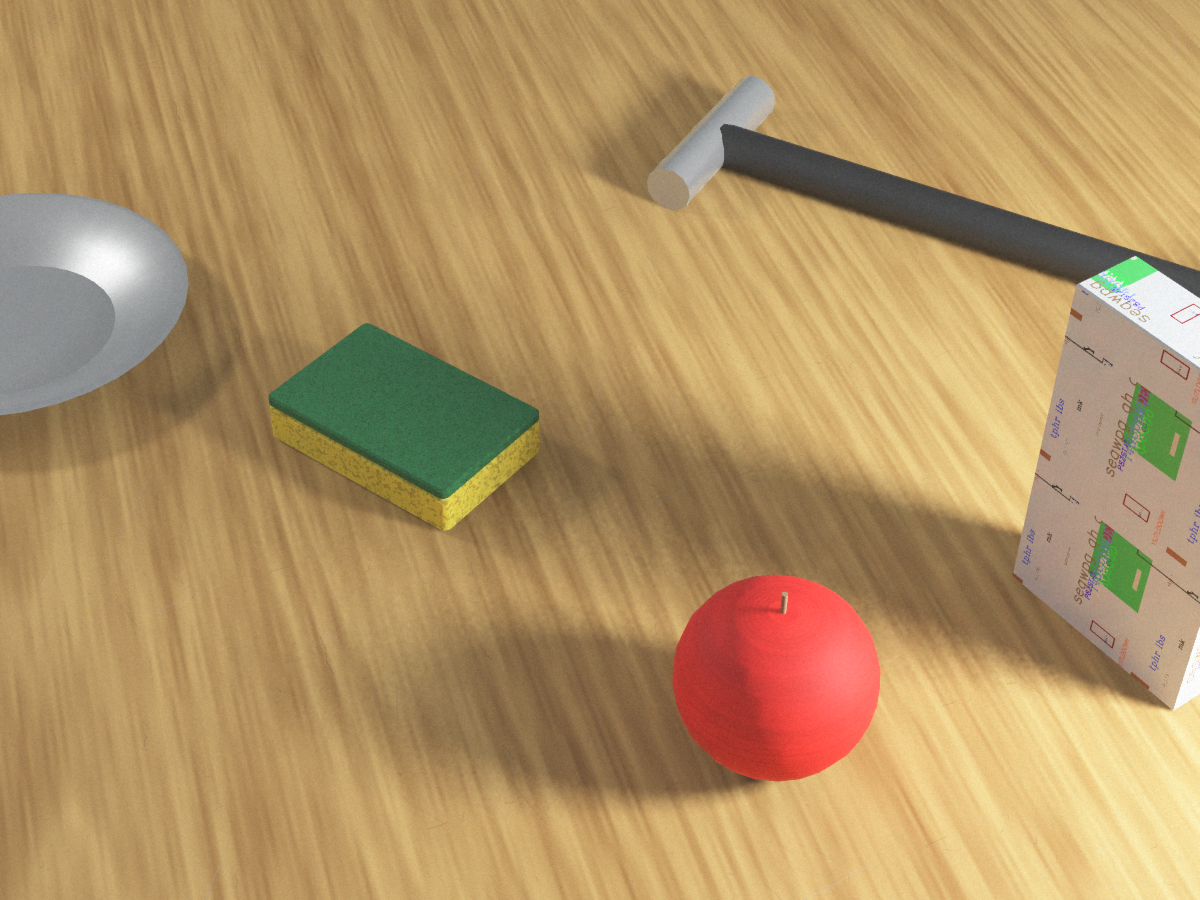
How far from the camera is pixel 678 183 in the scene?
1102mm

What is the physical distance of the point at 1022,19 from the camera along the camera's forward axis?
4.182ft

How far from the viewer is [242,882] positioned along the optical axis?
0.78 m

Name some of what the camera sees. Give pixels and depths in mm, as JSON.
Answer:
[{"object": "hammer", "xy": [877, 193], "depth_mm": 1096}]

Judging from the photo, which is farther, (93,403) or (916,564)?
(93,403)

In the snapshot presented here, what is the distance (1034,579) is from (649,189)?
13.50 inches

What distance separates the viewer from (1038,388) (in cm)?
100.7

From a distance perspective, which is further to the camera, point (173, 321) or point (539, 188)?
point (539, 188)

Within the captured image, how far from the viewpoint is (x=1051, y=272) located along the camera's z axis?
107.0cm

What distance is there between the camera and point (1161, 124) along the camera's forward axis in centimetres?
118.7

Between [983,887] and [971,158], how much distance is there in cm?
51.0

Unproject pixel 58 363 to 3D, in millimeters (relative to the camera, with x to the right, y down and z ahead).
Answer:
(-273, -44, 1006)

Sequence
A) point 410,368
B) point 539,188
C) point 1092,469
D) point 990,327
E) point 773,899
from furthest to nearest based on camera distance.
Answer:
point 539,188
point 990,327
point 410,368
point 1092,469
point 773,899

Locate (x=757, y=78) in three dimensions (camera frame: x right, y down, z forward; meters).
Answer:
(0.092, -0.218, 1.170)

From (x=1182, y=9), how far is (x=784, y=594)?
0.68 metres

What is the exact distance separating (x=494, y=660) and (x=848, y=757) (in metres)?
0.16

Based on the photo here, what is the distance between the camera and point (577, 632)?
0.88 meters

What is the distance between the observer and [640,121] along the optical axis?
1182 millimetres
